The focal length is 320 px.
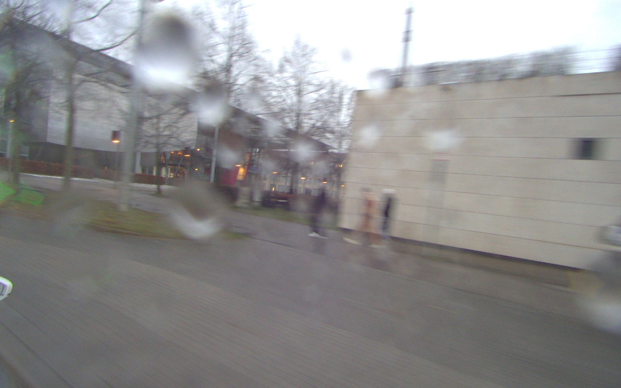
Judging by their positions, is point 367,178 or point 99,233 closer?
point 99,233

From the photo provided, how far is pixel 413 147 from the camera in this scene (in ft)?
38.2

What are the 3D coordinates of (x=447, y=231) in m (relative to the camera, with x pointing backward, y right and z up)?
(-10.93, 4.63, -0.93)

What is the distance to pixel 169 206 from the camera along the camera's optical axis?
14.7 meters

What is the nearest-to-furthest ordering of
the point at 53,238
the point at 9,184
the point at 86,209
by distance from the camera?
the point at 53,238, the point at 86,209, the point at 9,184

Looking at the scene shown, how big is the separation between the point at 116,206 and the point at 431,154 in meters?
11.7

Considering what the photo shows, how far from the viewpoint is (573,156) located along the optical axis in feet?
30.5

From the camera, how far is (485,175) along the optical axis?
34.0ft

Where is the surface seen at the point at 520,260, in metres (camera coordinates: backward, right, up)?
(-9.79, 6.41, -1.72)

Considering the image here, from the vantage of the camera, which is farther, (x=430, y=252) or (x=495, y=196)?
(x=495, y=196)

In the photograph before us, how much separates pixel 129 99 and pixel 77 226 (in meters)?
6.92

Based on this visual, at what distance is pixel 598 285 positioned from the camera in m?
7.69

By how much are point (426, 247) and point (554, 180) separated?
13.7ft

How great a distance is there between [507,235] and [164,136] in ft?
59.8

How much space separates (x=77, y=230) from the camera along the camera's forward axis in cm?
715

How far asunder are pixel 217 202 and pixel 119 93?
6.86 meters

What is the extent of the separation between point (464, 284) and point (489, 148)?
4.36 m

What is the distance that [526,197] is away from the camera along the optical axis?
9.81 metres

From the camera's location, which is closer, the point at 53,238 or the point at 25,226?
the point at 53,238

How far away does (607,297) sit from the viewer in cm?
640

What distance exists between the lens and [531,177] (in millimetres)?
9749

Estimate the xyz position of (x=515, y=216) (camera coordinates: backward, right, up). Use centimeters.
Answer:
(-993, 632, -42)

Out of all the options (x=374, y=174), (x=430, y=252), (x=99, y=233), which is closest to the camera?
(x=99, y=233)
